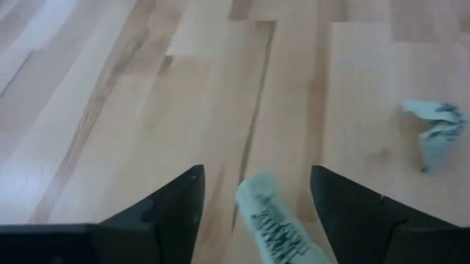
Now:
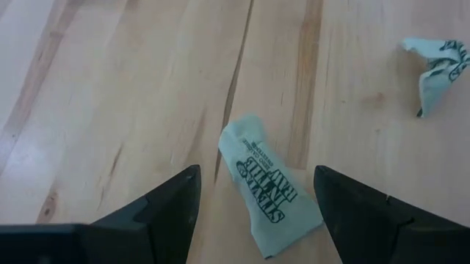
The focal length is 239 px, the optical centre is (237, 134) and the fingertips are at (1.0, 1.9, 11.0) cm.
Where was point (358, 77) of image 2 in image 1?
[364, 134]
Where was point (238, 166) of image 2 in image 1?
[253, 219]
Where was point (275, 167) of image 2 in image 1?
[288, 221]
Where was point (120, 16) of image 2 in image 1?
[153, 81]
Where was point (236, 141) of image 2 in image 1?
[251, 196]
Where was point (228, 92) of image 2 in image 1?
[244, 149]
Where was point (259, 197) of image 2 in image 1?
[272, 250]
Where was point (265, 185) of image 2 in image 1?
[278, 238]
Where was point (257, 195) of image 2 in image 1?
[270, 247]
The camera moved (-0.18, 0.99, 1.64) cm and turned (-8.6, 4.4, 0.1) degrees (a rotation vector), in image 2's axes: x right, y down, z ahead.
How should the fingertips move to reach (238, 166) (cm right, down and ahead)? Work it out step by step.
In image 1: (253, 219)
Lens distortion: small, but the parallax is too slight for a reliable depth
Depth ≈ 11.3 cm
Right of the camera = (x - centre x) × depth / focal length = (238 - 237) × 11.3 / 239 = 0.0 cm
Down from the camera = (y - centre y) × depth / focal length = (166 - 134) × 11.3 / 239 = 1.5 cm
From the fingertips = (right, down, depth) - fingertips = (0.0, 1.5, 11.3) - (1.0, 1.9, 11.0) = (-1.0, -0.4, 0.3) cm
If I closed now, would that point be between the fingertips? yes
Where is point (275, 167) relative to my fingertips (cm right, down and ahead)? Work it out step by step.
In image 1: (288, 221)
Lens distortion: small
With the camera's turn undone = (288, 221) rotated by (8.6, -4.4, -0.1) degrees = (267, 181)
Parallax in y = 181 - 167 = 14 px
Pixels from centre = 181 - 134 = 47 px
Depth = (focal length × move down - pixels from centre × move ahead) / parallax = (239 × 0.99 - 47 × 1.64) / 14 = (236.61 - 77.08) / 14 = 159.53 / 14 = 11.4 cm
Right of the camera = (x - centre x) × depth / focal length = (275 - 237) × 11.4 / 239 = 1.8 cm
Down from the camera = (y - centre y) × depth / focal length = (167 - 134) × 11.4 / 239 = 1.6 cm
From the fingertips = (right, down, depth) - fingertips = (1.8, 1.6, 11.4) - (1.0, 1.9, 11.0) = (0.8, -0.3, 0.4) cm
If I closed now, would that point be between the fingertips? maybe
